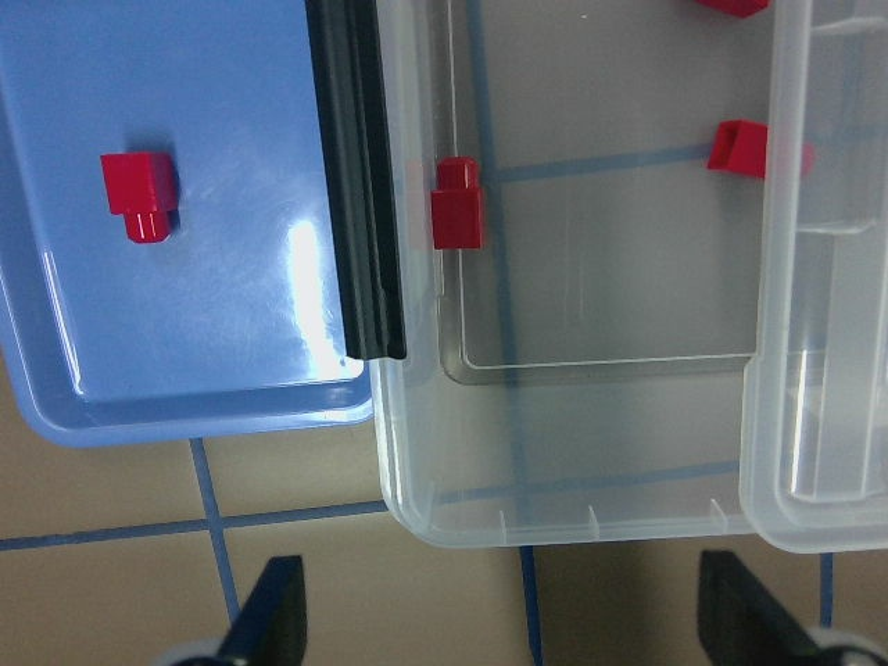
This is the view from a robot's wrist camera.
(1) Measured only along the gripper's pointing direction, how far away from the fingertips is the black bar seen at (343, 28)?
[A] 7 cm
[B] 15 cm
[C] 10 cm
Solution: [C] 10 cm
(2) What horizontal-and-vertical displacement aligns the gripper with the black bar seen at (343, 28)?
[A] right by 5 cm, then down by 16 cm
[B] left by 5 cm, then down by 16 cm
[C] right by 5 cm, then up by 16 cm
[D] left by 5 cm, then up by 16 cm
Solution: [D] left by 5 cm, then up by 16 cm
